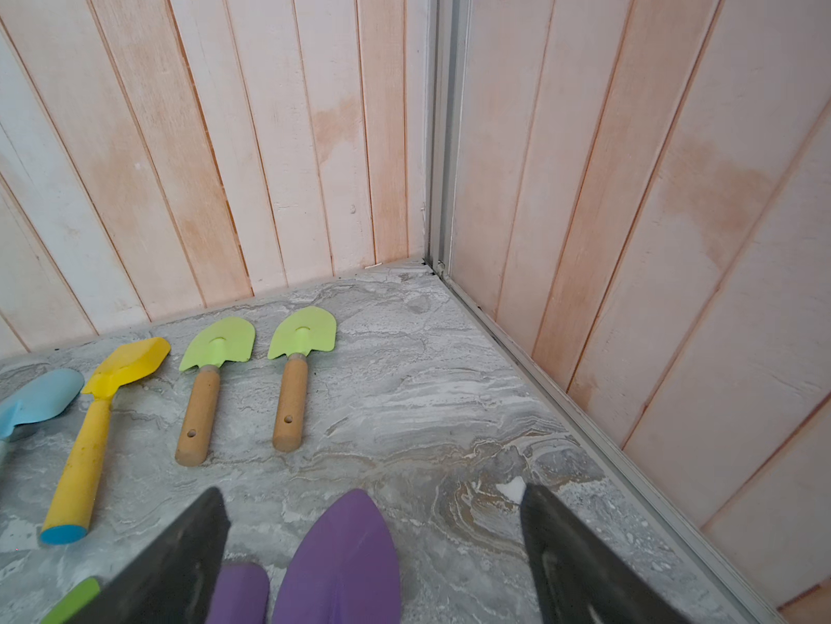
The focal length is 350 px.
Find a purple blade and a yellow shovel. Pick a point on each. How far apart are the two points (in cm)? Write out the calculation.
Purple blade: at (341, 579), depth ~ 20.4 cm
Yellow shovel: at (136, 358), depth ~ 35.1 cm
Offset in the image plane ~ 24.3 cm
Depth offset = 35.1 - 20.4 = 14.7 cm
Distance = sqrt(offset in the image plane**2 + depth offset**2) = sqrt(24.3**2 + 14.7**2) = 28.4 cm
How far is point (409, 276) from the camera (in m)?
0.487
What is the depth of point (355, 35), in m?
0.376
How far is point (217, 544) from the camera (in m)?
0.091
